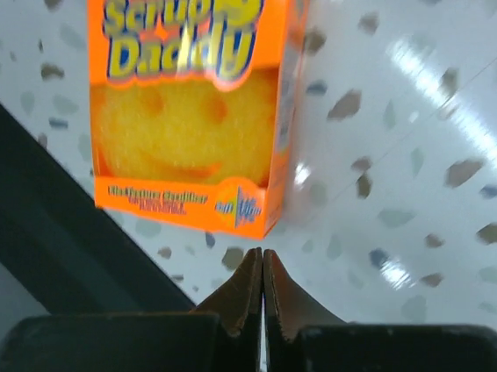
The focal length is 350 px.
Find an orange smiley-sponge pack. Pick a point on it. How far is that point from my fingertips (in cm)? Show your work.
Where the fingertips would meet: pixel (262, 257), depth ~ 14.9 cm
Orange smiley-sponge pack: pixel (193, 76), depth ~ 16.5 cm
Ahead = object depth - fingertip depth = 16.5 - 14.9 = 1.6 cm
Right of the fingertips ~ -3.3 cm
Down from the fingertips ~ -8.5 cm
Distance = sqrt(ahead**2 + right**2 + down**2) = sqrt(1.6**2 + (-3.3)**2 + (-8.5)**2) = 9.3 cm
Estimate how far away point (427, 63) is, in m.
0.174
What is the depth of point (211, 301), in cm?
8.8
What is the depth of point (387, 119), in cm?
18.6
